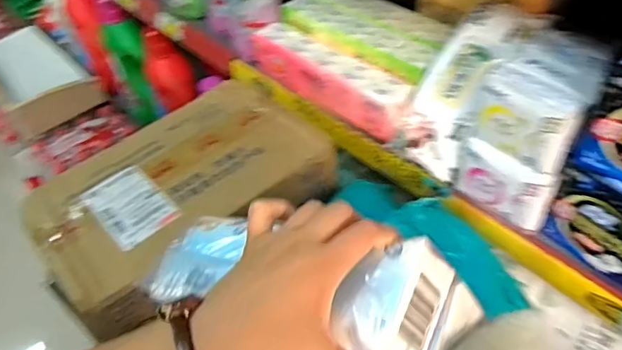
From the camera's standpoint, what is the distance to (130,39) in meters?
1.34

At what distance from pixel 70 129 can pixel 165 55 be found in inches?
16.34

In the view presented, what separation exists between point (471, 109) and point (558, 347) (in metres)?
0.33

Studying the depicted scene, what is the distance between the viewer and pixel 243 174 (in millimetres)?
688

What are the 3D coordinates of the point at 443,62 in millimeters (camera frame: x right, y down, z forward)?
(166, -141, 687)

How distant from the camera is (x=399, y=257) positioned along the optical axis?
35.3 cm

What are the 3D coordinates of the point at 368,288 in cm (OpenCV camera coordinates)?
(3.6, 7.3, 34.8)

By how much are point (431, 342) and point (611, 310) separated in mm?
298

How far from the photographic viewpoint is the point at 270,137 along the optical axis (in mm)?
730

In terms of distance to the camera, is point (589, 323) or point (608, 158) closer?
point (608, 158)

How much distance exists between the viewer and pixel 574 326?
667mm

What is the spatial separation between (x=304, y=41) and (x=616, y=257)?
49.6cm

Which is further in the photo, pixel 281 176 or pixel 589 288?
pixel 281 176

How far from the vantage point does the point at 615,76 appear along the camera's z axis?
0.47m

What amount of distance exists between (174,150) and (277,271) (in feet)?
1.48

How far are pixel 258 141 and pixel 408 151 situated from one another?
0.20 m

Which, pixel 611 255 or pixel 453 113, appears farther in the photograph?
pixel 453 113

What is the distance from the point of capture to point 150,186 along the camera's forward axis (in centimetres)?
68.1

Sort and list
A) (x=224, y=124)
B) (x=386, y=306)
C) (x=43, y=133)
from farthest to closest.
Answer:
(x=43, y=133) > (x=224, y=124) > (x=386, y=306)

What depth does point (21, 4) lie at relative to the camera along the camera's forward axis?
1904 mm

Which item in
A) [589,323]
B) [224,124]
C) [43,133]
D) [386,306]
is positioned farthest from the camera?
[43,133]

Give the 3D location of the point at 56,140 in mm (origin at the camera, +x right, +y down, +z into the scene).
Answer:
(-656, -89, 1394)

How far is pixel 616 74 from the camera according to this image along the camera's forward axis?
0.47 metres
